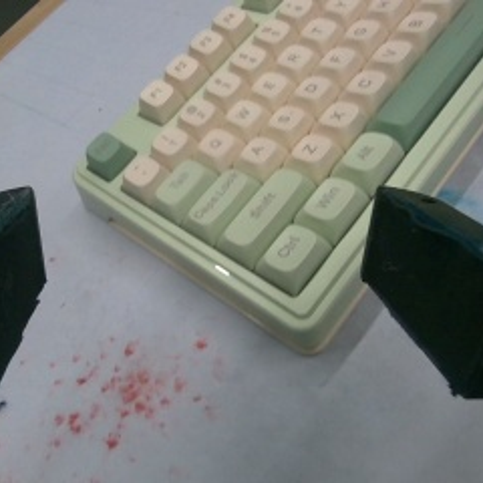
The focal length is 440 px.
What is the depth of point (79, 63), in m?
0.338
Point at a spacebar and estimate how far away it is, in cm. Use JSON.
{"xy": [411, 109], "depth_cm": 16.2}
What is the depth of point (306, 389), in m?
0.151
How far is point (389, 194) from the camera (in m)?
0.094
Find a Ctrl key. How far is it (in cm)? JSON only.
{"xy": [288, 264], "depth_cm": 14.6}
